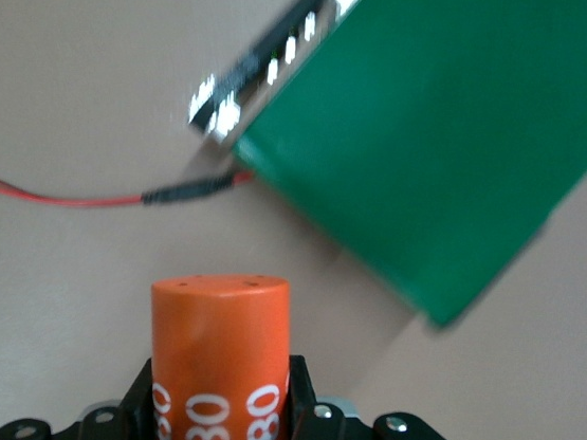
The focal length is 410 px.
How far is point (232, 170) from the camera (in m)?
0.27
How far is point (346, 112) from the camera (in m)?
0.20
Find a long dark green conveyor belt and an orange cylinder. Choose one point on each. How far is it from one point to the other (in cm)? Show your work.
Long dark green conveyor belt: pixel (439, 112), depth ≈ 20.3 cm
Orange cylinder: pixel (219, 334), depth ≈ 11.9 cm
Gap across the image ≈ 13.5 cm
Depth gap = 20.3 - 11.9 = 8.4 cm
Total distance = sqrt(gap across the image^2 + depth gap^2) = sqrt(13.5^2 + 8.4^2) = 15.9 cm
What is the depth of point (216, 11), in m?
0.26
